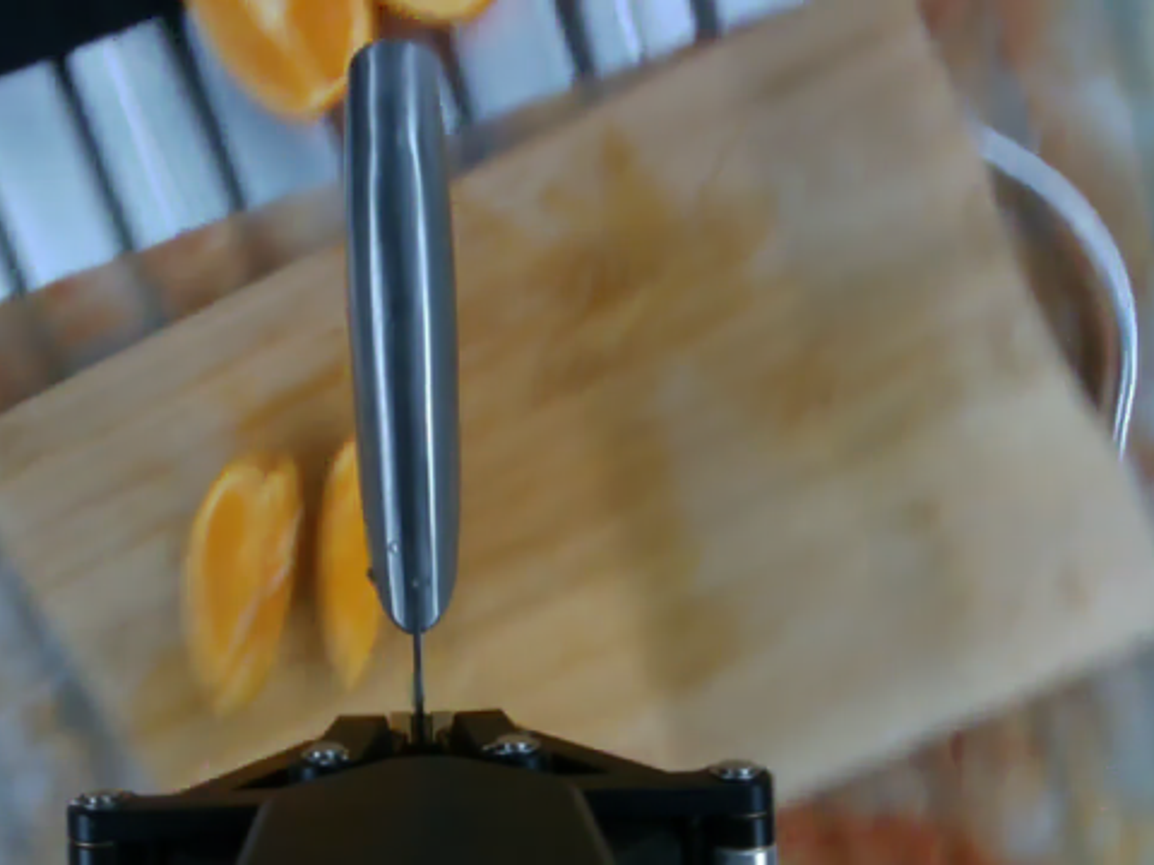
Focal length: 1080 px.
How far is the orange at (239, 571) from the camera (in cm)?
34.0
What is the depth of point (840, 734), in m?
0.362
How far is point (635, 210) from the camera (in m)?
0.336
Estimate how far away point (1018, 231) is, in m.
0.345
